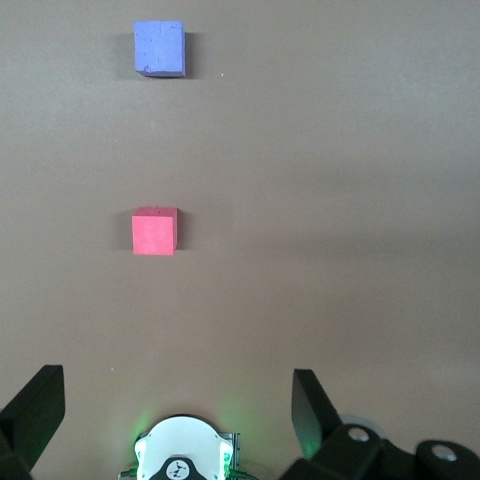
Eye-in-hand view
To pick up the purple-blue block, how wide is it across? Maybe 63 millimetres.
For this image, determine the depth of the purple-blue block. The camera is 489 millimetres from the purple-blue block.
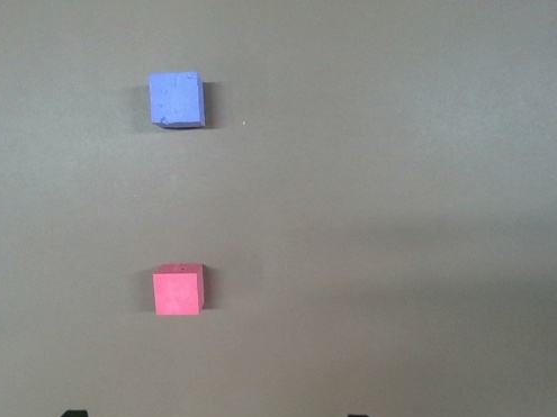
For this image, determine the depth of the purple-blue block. The camera is 536 millimetres from the purple-blue block.
